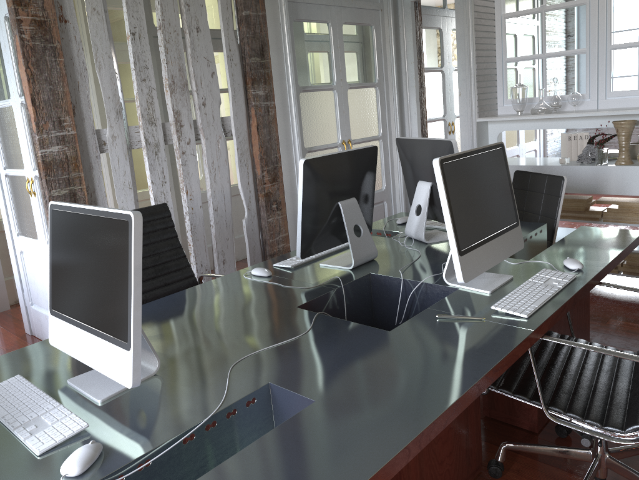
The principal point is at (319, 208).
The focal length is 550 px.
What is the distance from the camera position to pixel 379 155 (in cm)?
443

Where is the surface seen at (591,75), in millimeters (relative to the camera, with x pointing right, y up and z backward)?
(1889, 924, -3841)

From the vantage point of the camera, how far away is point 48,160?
8.20 ft

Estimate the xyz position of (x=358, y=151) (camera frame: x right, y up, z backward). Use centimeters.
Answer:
(17, 25, -237)

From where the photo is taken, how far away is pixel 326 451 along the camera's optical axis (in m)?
1.12

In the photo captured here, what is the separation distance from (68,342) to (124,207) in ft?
4.59

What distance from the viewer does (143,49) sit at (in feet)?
9.36

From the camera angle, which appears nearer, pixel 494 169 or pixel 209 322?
pixel 209 322

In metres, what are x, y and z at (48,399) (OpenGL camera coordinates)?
(-0.69, -0.48, -1.40)

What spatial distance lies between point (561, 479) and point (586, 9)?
3084 millimetres

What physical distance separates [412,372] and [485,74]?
3.26m

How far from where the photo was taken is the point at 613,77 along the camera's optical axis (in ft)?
12.4

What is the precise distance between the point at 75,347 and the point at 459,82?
3.43 meters

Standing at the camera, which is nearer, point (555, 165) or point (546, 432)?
point (546, 432)

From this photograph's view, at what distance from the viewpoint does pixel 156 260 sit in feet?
8.38

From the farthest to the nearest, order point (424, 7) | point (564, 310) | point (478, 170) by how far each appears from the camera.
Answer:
1. point (424, 7)
2. point (478, 170)
3. point (564, 310)

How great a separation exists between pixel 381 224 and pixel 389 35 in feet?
6.31

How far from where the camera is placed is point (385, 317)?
2.23 metres

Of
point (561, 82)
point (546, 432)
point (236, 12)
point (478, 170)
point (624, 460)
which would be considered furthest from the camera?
point (561, 82)

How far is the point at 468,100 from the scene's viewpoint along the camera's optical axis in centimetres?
411

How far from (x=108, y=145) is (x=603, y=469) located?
2.50 meters

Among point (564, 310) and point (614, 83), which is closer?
point (564, 310)

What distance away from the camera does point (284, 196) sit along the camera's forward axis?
361 cm
